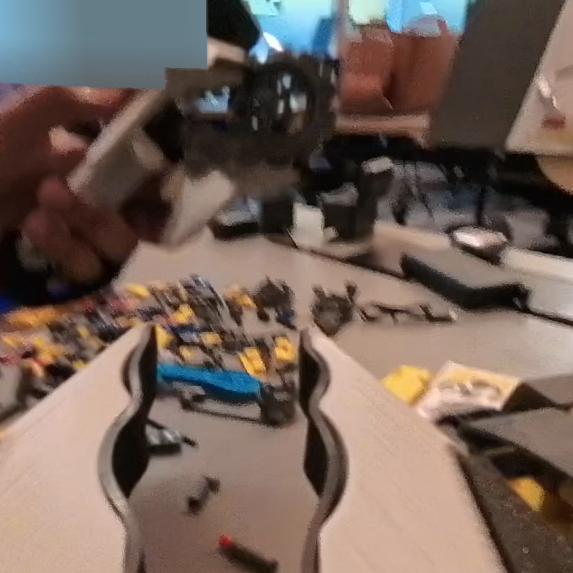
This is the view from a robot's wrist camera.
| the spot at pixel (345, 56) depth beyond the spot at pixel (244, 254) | 167.8 centimeters |
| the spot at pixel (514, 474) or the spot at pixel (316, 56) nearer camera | The spot at pixel (514, 474) |
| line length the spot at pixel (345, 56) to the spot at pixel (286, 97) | 233.3 centimeters |
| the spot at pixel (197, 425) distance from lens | 36.7 centimeters |
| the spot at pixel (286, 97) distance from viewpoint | 22.1 centimeters |
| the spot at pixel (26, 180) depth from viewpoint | 28.5 centimeters |
